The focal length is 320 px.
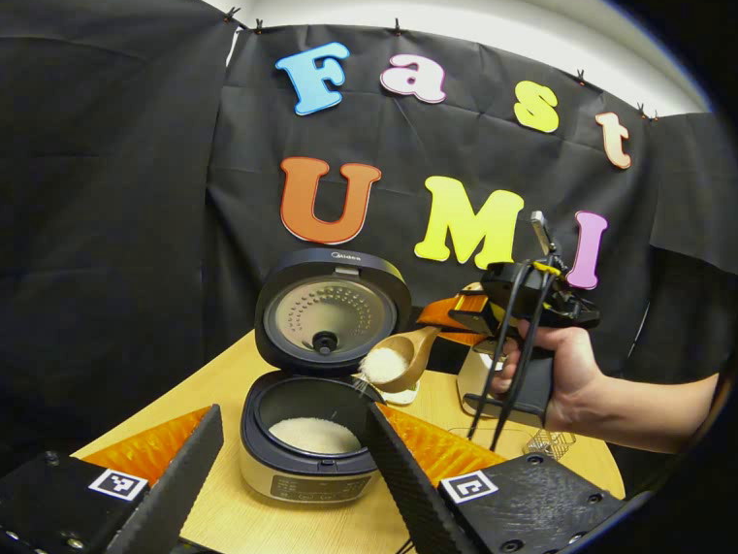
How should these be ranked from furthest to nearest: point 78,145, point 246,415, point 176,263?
point 176,263 > point 78,145 > point 246,415

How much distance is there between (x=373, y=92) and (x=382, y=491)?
3.881 feet

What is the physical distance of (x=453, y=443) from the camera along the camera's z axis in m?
0.102

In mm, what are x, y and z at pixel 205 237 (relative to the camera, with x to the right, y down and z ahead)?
(-537, -154, 914)

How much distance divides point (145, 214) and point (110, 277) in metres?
0.227

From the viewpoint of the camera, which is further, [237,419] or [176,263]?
[176,263]

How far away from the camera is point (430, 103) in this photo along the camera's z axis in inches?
34.30

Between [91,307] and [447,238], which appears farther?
[447,238]

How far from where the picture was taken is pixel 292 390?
0.463 metres

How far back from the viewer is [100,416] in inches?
22.91

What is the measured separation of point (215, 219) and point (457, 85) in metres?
0.998

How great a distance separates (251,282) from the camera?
3.183ft

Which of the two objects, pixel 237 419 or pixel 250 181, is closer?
pixel 237 419

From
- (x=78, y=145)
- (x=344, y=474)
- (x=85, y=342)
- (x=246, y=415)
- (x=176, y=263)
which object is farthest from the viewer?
(x=176, y=263)

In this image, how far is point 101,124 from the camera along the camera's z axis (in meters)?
0.450

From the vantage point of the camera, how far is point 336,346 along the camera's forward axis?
48.6 cm

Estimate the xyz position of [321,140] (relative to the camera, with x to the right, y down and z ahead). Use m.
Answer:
(-0.134, -0.501, 0.902)

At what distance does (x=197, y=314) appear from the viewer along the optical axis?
3.082 feet

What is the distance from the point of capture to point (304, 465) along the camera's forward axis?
0.296 meters

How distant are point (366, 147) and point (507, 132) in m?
0.503

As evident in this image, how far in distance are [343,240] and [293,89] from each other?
2.065ft

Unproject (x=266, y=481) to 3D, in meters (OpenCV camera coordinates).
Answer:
(-0.111, 0.292, 0.291)

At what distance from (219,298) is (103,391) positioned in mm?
549
